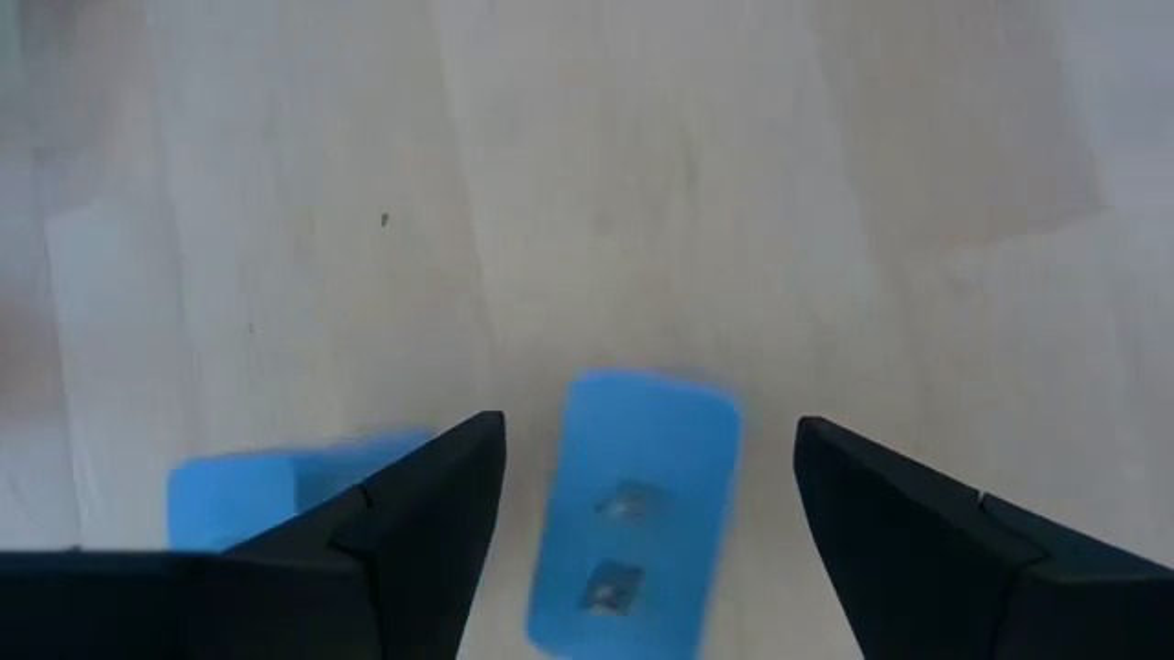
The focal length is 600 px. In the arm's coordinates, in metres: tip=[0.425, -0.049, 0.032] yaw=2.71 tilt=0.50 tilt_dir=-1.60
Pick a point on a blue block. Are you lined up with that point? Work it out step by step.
Blue block: at (646, 473)
Spot straight below the gripper: (647, 439)
Offset right in the image ≈ 0.003 m
Offset up in the image ≈ -0.003 m
Image right, in the arm's axes = (cos(yaw), sin(yaw)) = (cos(2.71), sin(2.71)) = (-0.908, 0.418)
Image up, in the arm's axes = (-sin(yaw), cos(yaw)) = (-0.418, -0.908)
Move = offset right · image right + offset up · image up = 0.003 · (-0.908, 0.418) + (-0.003) · (-0.418, -0.908) = (-0.001, 0.004) m
Target = tip + move = (0.425, -0.049) + (-0.001, 0.004) = (0.424, -0.045) m
Distance to move = √((-0.001)² + 0.004²) = 0.004 m
Lined up (within 0.02 m)? 0.004 < 0.02, so yes
